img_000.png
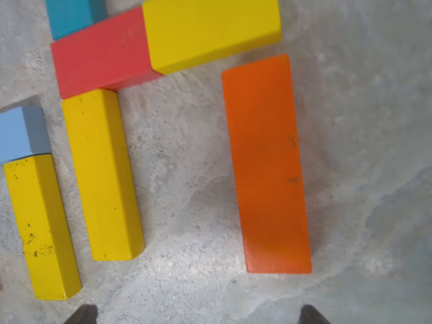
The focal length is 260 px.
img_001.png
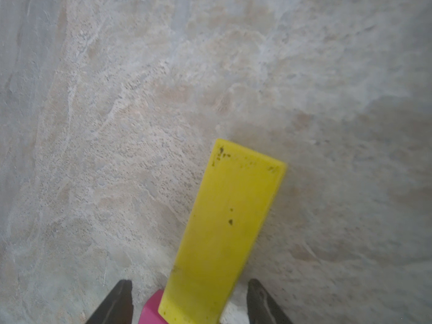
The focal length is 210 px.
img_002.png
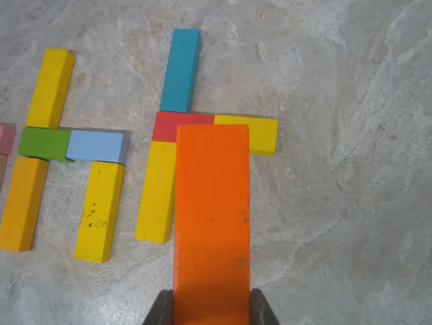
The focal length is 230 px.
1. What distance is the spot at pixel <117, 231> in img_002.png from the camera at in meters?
It's roughly 0.234 m from the lens.
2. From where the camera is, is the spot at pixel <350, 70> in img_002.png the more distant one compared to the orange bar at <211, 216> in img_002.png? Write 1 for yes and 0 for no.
1
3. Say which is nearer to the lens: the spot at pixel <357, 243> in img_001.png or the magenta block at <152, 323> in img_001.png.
Should be the spot at pixel <357, 243> in img_001.png.
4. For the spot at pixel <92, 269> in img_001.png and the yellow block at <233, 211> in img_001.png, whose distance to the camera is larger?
The spot at pixel <92, 269> in img_001.png is the farther one.
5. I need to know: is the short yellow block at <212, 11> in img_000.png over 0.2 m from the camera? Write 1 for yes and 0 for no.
0
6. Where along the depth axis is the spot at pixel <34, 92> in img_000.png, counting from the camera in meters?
Estimated at 0.167 m.
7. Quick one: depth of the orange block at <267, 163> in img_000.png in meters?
Its depth is about 0.116 m.
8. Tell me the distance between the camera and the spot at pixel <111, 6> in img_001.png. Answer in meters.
Maybe 0.134 m.
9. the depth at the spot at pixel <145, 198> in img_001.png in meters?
It's 0.125 m away.
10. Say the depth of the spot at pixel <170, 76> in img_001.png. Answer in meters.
Around 0.116 m.
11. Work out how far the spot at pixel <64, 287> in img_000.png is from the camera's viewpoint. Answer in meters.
0.162 m from the camera.
